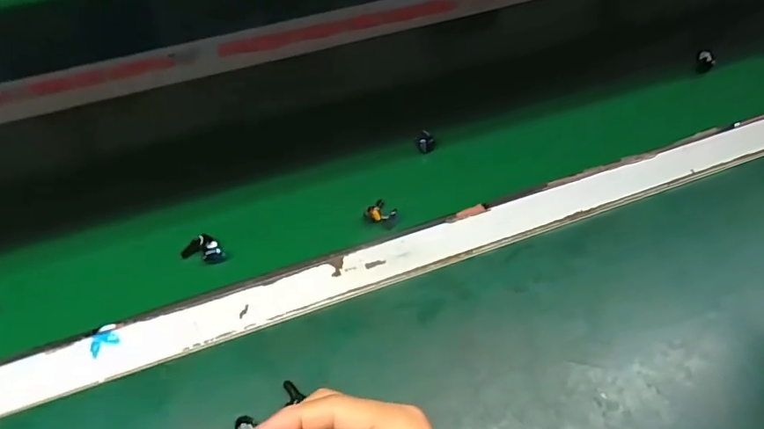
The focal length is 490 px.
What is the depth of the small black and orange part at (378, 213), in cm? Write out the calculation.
Edges: (368, 206), (395, 224)
Real span ≈ 3.0 cm
Span in pixels = sqrt((395 - 368)^2 + (224 - 206)^2) = 32 px
Depth = focal length * real span / span in pixels = 490 * 3.0 / 32 = 45.9 cm
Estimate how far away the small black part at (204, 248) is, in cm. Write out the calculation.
Edges: (182, 250), (226, 258)
Real span ≈ 3.9 cm
Span in pixels = sqrt((226 - 182)^2 + (258 - 250)^2) = 45 px
Depth = focal length * real span / span in pixels = 490 * 3.9 / 45 = 42.5 cm
